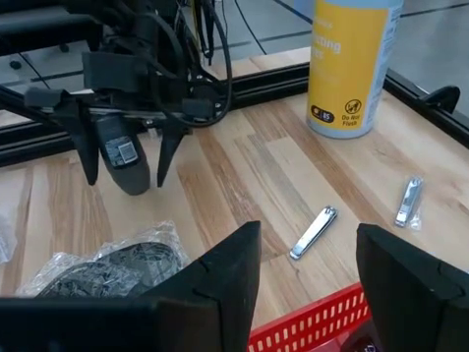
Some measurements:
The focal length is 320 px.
Counting only the direction the gripper points, the yellow wipes canister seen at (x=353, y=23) is ahead of the jaw tips by 0.314 m.
Seen from the wrist camera, the yellow wipes canister is offset from the fingertips by 0.076 m to the right.
Pointing the TCP at the yellow wipes canister means moving it in the image up.
The straight-line distance between the gripper tips and the barcode label is 0.281 m.
